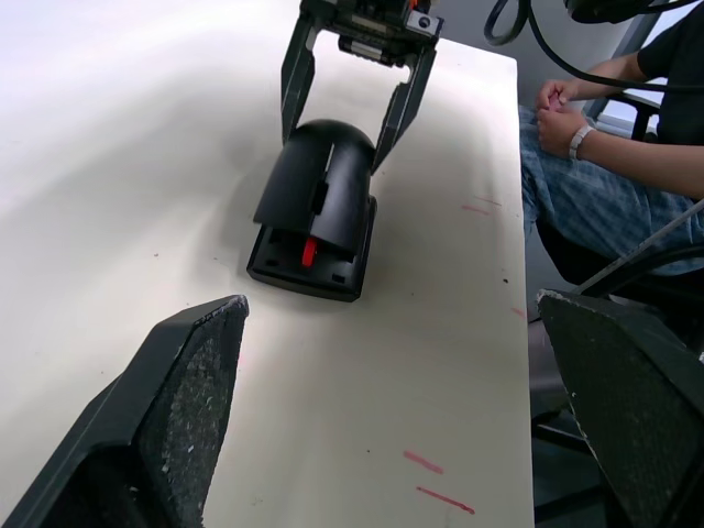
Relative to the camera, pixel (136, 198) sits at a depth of 9.6 inches.
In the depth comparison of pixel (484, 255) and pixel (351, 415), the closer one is pixel (351, 415).
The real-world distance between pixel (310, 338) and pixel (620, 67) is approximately 43.4 inches.
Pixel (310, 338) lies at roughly 7.8 inches from the camera.
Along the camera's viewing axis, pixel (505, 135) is 16.9 inches out.
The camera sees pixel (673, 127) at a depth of 33.3 inches.
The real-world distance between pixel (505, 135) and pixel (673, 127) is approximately 25.6 inches.
